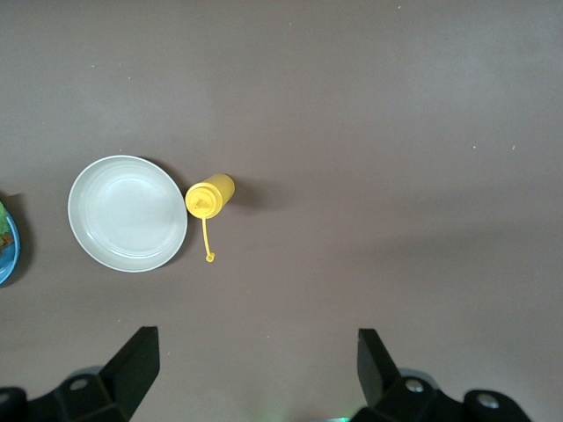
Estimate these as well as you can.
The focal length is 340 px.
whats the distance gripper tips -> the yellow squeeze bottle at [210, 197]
The fingertips are 27.8cm from the yellow squeeze bottle at [210, 197].
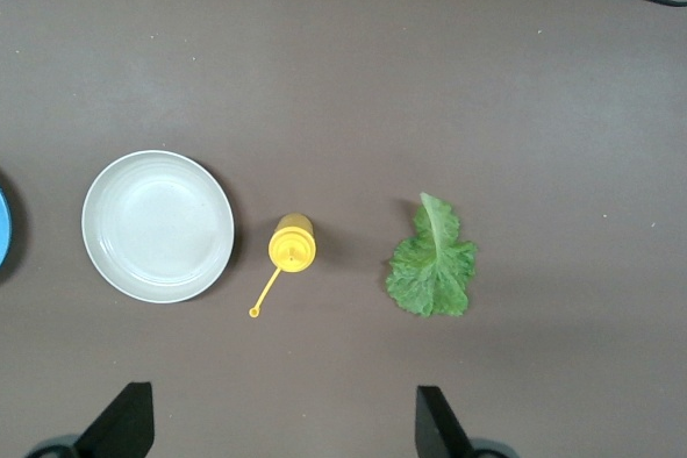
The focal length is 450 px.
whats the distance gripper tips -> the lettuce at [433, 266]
The fingertips are 44.2cm from the lettuce at [433, 266].
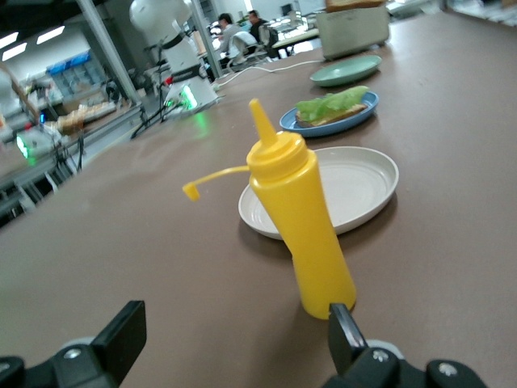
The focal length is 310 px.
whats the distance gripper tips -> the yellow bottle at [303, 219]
The fingertips are 6.7cm from the yellow bottle at [303, 219].
